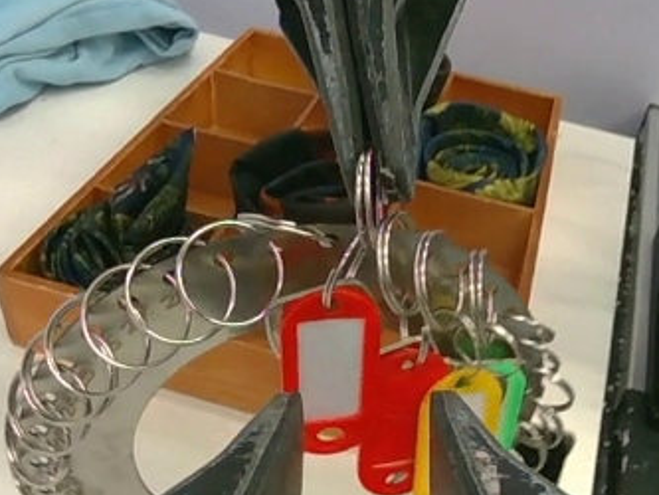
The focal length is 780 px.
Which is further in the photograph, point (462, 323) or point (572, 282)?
point (572, 282)

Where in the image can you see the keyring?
(107, 428)

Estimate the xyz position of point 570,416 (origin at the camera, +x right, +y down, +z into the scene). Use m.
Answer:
(0.130, 0.091, 0.403)

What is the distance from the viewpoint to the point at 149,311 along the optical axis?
0.536 ft

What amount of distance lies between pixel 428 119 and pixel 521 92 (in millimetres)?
123

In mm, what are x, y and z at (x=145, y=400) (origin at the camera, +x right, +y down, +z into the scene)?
(-41, 35, 176)

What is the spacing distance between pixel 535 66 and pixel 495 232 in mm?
304

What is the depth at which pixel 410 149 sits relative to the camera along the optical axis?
0.540ft

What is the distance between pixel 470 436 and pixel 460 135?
0.430 meters

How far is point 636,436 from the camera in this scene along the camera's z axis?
1.279ft

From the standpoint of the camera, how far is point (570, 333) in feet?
1.496

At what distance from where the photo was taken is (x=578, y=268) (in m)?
0.509

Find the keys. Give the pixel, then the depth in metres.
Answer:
[331, 369], 0.167 metres

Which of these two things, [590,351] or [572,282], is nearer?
[590,351]

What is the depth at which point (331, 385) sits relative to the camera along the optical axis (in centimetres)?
17.0

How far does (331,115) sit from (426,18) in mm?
53

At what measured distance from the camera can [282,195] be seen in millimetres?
443

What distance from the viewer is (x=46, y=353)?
0.560 ft

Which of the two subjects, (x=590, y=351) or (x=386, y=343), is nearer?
(x=386, y=343)
